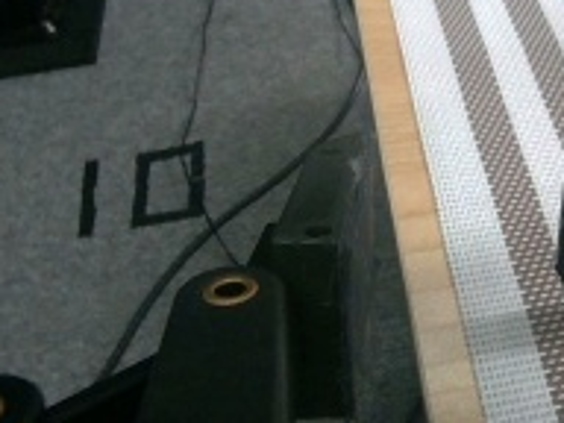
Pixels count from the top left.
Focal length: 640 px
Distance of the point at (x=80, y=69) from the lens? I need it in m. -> 1.221 m
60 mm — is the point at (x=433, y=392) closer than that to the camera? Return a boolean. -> false
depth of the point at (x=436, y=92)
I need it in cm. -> 18.1 cm
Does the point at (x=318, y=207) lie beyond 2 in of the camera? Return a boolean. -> true
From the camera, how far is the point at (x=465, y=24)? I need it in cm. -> 19.5 cm
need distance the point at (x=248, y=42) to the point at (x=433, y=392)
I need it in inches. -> 43.9 in
